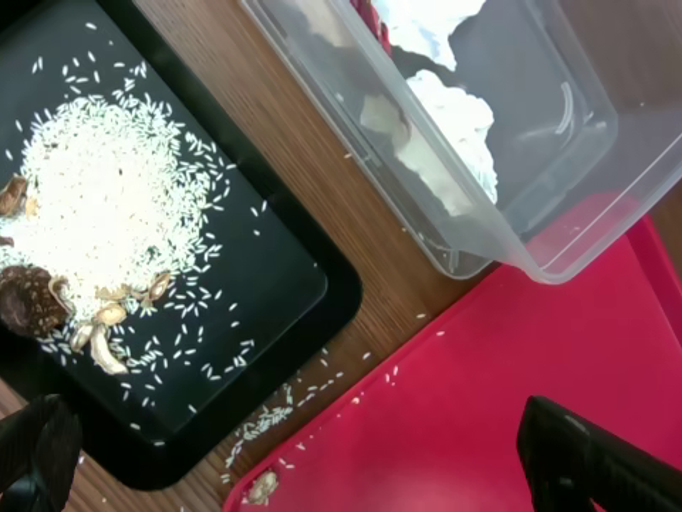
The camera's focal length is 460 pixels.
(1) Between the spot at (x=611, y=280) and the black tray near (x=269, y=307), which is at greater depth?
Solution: The spot at (x=611, y=280) is farther.
